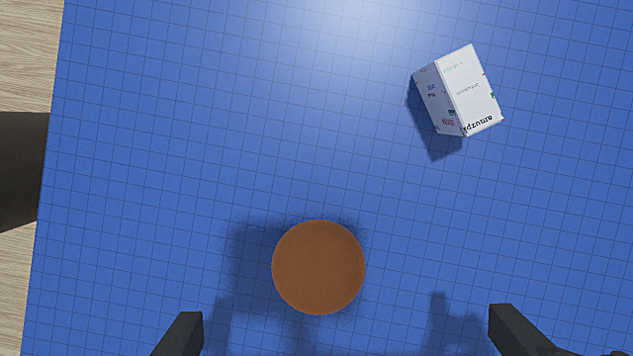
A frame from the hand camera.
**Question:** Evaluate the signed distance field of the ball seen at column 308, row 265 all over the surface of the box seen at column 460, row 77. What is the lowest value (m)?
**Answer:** 0.06 metres.

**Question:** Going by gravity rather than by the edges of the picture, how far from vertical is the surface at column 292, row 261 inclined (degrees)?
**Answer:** 52°.

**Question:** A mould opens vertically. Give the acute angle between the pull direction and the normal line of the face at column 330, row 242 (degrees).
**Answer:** 48°.

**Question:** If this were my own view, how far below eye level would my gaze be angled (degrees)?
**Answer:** 83°.

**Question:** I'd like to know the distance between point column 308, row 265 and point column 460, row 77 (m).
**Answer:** 0.10 metres.

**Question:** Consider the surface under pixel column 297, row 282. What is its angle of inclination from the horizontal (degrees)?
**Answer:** 24°.

